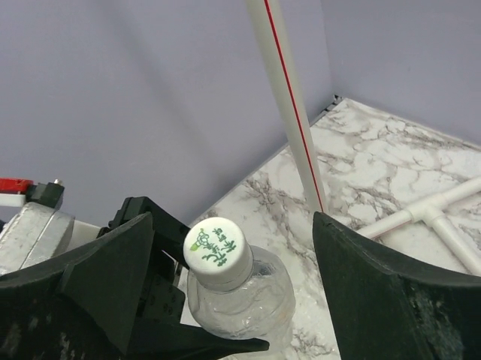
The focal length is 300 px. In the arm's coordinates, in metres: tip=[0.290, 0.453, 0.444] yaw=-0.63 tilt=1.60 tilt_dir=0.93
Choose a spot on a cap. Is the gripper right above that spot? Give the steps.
Cap: pixel (218, 253)
Spot straight below the gripper: (257, 260)
Gap right in the picture ≈ -0.006 m
Gap up in the picture ≈ -0.017 m (as if seen from straight overhead; perspective puts the point's pixel above the landing spot)
Picture right, in the arm's axes = (cos(yaw), sin(yaw)) = (cos(-0.63), sin(-0.63)) = (0.808, -0.589)
Picture up, in the arm's axes = (-sin(yaw), cos(yaw)) = (0.589, 0.808)
Move = gap right × picture right + gap up × picture up = -0.006 × (0.808, -0.589) + (-0.017) × (0.589, 0.808) = (-0.015, -0.010) m
Target = tip + move = (0.290, 0.453) + (-0.015, -0.010) = (0.275, 0.443) m
Length of the move = √((-0.015)² + (-0.010)²) = 0.018 m
Lined up (within 0.02 m)? 0.018 < 0.02, so yes
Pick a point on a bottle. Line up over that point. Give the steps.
Bottle: pixel (241, 299)
Spot straight below the gripper: (257, 260)
Gap right in the picture ≈ -0.009 m
Gap up in the picture ≈ -0.023 m
Picture right, in the arm's axes = (cos(yaw), sin(yaw)) = (cos(-0.63), sin(-0.63)) = (0.808, -0.589)
Picture up, in the arm's axes = (-sin(yaw), cos(yaw)) = (0.589, 0.808)
Move = gap right × picture right + gap up × picture up = -0.009 × (0.808, -0.589) + (-0.023) × (0.589, 0.808) = (-0.021, -0.013) m
Target = tip + move = (0.290, 0.453) + (-0.021, -0.013) = (0.269, 0.440) m
Length of the move = √((-0.021)² + (-0.013)²) = 0.025 m
Lined up before moving (within 0.02 m)? 0.025 ≥ 0.02, so no
